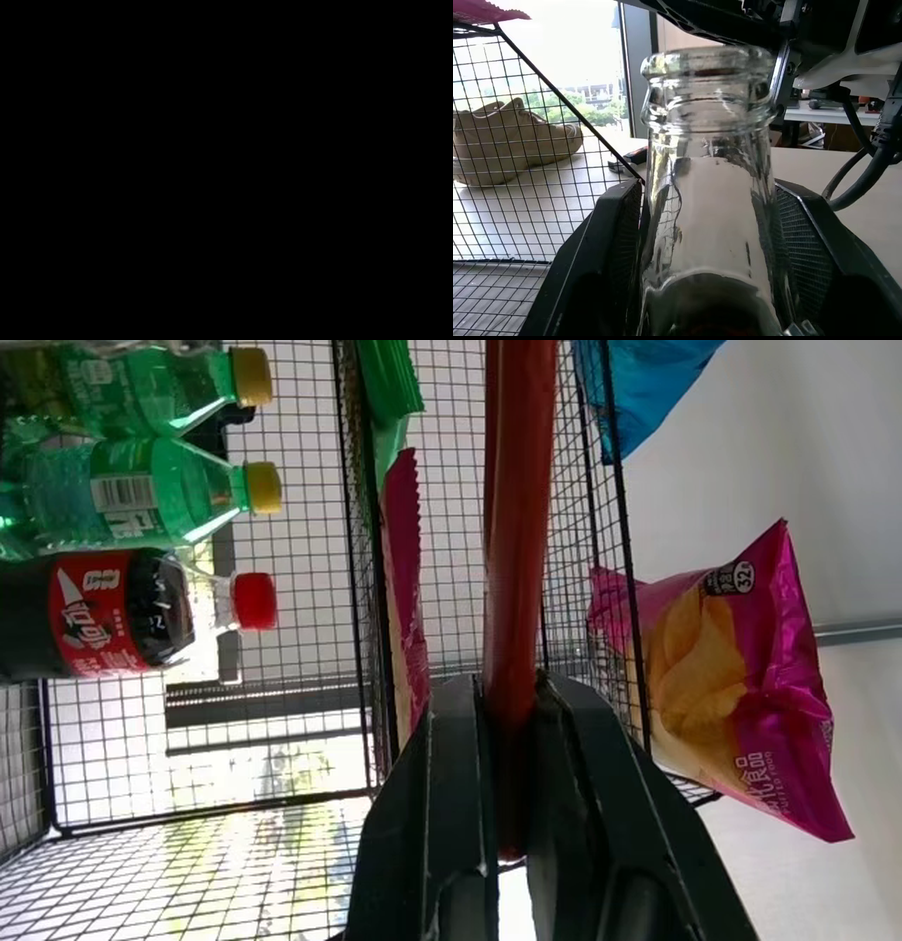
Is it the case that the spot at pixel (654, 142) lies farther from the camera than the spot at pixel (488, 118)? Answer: no
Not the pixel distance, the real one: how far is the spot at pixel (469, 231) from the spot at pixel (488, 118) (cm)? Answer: 18.6
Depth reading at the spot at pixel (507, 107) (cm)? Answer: 44.5
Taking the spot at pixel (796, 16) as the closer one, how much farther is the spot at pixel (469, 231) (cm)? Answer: 20.6
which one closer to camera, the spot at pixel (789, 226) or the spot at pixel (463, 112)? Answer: spot at pixel (789, 226)
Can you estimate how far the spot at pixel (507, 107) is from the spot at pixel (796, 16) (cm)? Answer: 46.7
